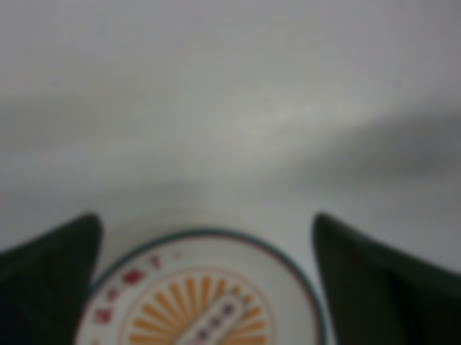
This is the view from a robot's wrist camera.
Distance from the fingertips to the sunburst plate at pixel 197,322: 16.0 cm.
